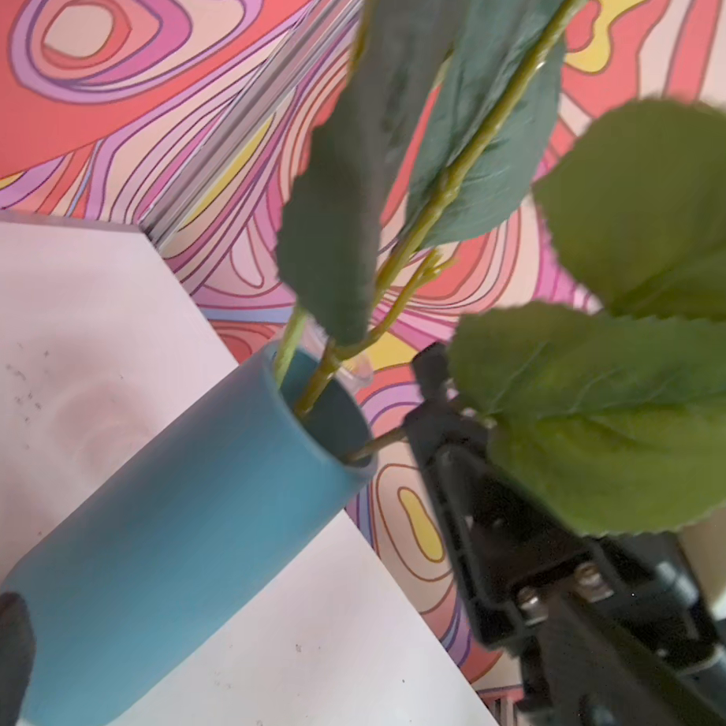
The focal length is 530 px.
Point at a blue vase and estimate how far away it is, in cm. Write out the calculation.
Location: (212, 508)
Edge pixels: (112, 475), (237, 611)
Span in the image = √((237 − 112)² + (611 − 475)²) = 185 px
Actual span ≈ 8.2 cm
Distance from the camera = focal length × actual span ÷ span in the image = 530 × 8.2 ÷ 185 = 23.5 cm
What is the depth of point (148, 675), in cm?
26.1
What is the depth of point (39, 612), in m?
0.254
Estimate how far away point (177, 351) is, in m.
0.588
